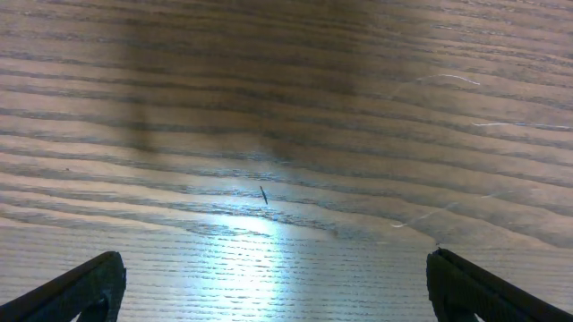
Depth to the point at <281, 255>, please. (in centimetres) 16.2 centimetres or so.
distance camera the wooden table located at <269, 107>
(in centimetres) It's 14.6 centimetres away.
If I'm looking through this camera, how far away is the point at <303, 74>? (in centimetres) Roughly 14.5 centimetres from the viewpoint.
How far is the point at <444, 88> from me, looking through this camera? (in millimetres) Around 152 millimetres.
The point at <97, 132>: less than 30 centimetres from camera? Yep
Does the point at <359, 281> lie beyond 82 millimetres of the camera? Yep
